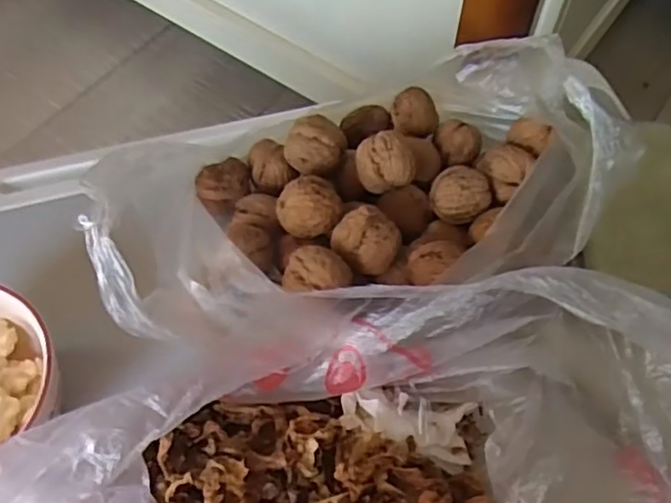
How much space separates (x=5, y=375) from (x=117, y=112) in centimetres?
49.2

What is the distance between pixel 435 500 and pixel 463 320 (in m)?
0.095

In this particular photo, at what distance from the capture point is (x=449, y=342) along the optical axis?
0.309 meters

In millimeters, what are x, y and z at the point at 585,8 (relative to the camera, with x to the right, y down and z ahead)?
(340, -330, 860)

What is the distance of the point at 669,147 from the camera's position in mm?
444

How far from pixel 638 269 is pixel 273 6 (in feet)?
1.502

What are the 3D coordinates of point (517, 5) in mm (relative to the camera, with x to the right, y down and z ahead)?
(142, -191, 493)

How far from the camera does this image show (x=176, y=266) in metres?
0.367

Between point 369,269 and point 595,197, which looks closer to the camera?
point 595,197

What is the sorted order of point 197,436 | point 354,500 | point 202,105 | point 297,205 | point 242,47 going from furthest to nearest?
point 202,105
point 242,47
point 297,205
point 197,436
point 354,500

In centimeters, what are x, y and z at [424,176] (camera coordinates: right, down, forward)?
(5.8, -4.9, 41.3)

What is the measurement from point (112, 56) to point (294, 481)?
68.3 cm

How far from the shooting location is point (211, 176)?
1.371ft

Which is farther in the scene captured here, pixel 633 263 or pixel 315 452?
pixel 633 263

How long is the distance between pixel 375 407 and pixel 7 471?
0.172 meters

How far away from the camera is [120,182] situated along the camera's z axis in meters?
0.299

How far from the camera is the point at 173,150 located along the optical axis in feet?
1.081

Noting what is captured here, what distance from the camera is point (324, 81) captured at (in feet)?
2.191

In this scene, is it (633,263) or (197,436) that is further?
(633,263)

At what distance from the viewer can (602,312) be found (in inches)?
8.96

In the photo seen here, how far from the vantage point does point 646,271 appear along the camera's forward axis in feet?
1.340

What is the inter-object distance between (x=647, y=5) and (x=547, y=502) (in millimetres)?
815

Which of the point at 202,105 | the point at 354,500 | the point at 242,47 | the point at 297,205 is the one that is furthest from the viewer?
the point at 202,105
